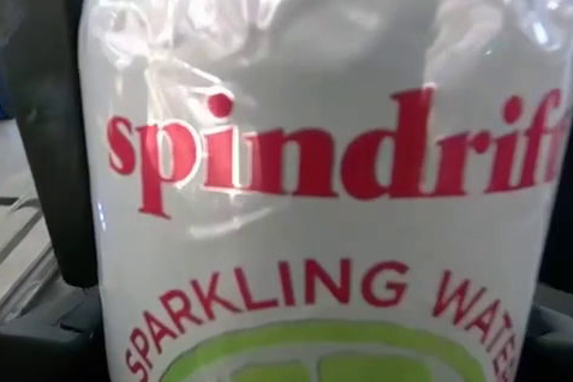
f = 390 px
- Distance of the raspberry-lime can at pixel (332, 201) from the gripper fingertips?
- Around 6.5 cm, I'd say.
